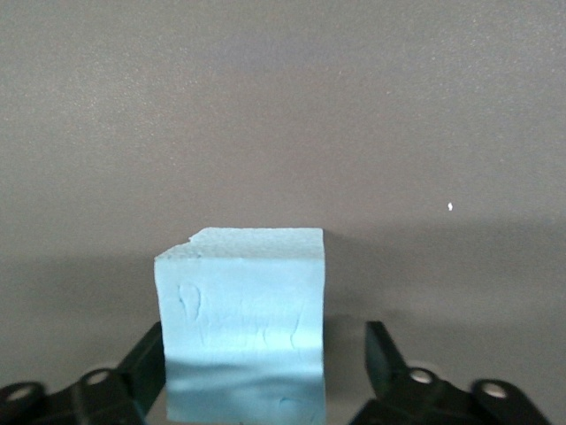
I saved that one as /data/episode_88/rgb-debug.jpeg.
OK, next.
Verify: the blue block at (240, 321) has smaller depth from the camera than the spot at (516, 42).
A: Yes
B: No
A
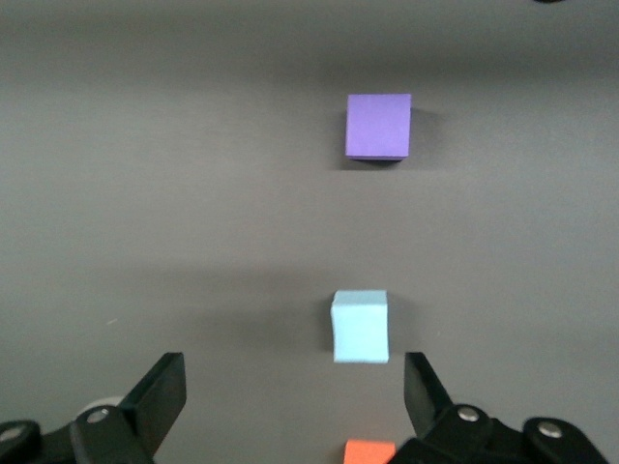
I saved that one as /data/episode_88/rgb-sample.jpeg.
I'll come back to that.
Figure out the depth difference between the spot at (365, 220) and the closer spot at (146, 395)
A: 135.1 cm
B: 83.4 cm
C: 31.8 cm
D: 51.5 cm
C
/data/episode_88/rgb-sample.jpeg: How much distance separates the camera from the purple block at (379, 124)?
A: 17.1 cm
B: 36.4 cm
B
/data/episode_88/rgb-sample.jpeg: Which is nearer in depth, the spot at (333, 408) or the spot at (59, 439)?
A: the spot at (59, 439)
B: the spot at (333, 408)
A
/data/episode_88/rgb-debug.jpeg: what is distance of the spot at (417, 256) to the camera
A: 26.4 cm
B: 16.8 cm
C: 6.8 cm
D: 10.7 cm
B
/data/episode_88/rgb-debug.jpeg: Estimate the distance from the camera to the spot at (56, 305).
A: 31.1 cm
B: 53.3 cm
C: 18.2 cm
C
